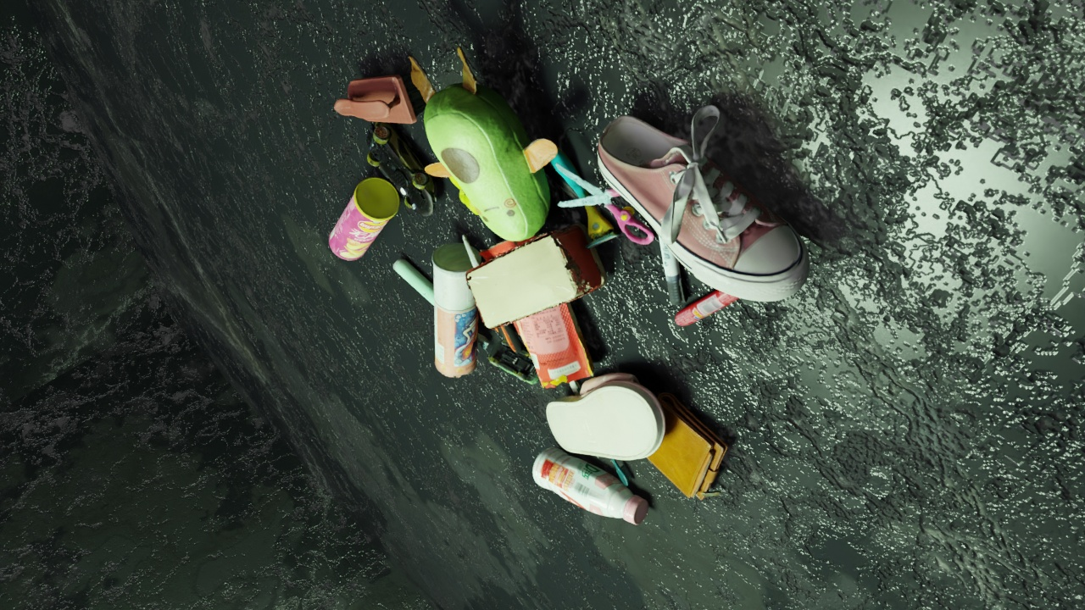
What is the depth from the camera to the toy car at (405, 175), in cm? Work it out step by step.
Edges: (368, 131), (435, 206)
True size across the line of sight ≈ 14.5 cm
Size in the image = √((435 - 368)² + (206 - 131)²) = 101 px
Focal length ≈ 780 px
Depth = focal length · true size / size in the image = 780 · 14.5 / 101 = 112.0 cm
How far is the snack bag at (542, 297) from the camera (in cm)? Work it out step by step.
Edges: (546, 233), (545, 388)
True size across the line of sight ≈ 20.9 cm
Size in the image = √((546 - 545)² + (388 - 233)²) = 155 px
Depth = focal length · true size / size in the image = 780 · 20.9 / 155 = 105.2 cm
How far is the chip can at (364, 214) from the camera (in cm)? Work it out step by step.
Edges: (387, 180), (343, 259)
True size across the line of sight ≈ 15.0 cm
Size in the image = √((387 - 343)² + (259 - 180)²) = 90 px
Depth = focal length · true size / size in the image = 780 · 15.0 / 90 = 130.0 cm
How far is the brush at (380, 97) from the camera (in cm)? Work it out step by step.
Edges: (333, 105), (414, 110)
True size across the line of sight ≈ 10.8 cm
Size in the image = √((414 - 333)² + (110 - 105)²) = 81 px
Depth = focal length · true size / size in the image = 780 · 10.8 / 81 = 104.0 cm
